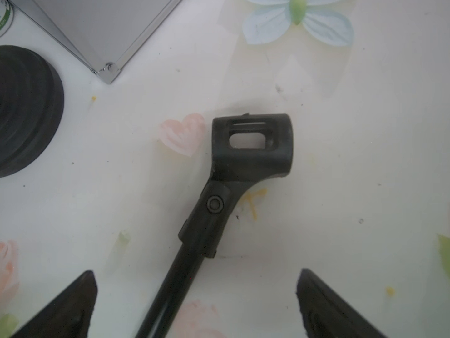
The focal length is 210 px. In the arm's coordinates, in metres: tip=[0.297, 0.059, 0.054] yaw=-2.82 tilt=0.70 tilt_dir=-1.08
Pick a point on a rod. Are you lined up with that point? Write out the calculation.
Rod: pixel (171, 291)
Going straight down, the gripper lands at: (205, 262)
Offset right in the image ≈ -0.020 m
Offset up in the image ≈ -0.015 m
Image right, in the arm's axes = (cos(yaw), sin(yaw)) = (cos(-2.82), sin(-2.82)) = (-0.949, -0.316)
Image up, in the arm's axes = (-sin(yaw), cos(yaw)) = (0.316, -0.949)
Move = offset right * image right + offset up * image up = -0.020 * (-0.949, -0.316) + (-0.015) * (0.316, -0.949) = (0.014, 0.021) m
New position = tip + move = (0.297, 0.059) + (0.014, 0.021) = (0.311, 0.080) m
Length of the move = sqrt(0.014^2 + 0.021^2) = 0.025 m
Lined up (within 0.02 m)? 0.025 >= 0.02, so no
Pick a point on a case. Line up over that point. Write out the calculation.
Case: pixel (96, 4)
Going straight down, the gripper lands at: (205, 262)
Offset right in the image ≈ -0.071 m
Offset up in the image ≈ 0.156 m
Image right, in the arm's axes = (cos(yaw), sin(yaw)) = (cos(-2.82), sin(-2.82)) = (-0.949, -0.316)
Image up, in the arm's axes = (-sin(yaw), cos(yaw)) = (0.316, -0.949)
Move = offset right * image right + offset up * image up = -0.071 * (-0.949, -0.316) + 0.156 * (0.316, -0.949) = (0.117, -0.126) m
New position = tip + move = (0.297, 0.059) + (0.117, -0.126) = (0.414, -0.067) m
Length of the move = sqrt(0.117^2 + (-0.126)^2) = 0.172 m
Lined up already (within 0.02 m)? 0.172 >= 0.02, so no
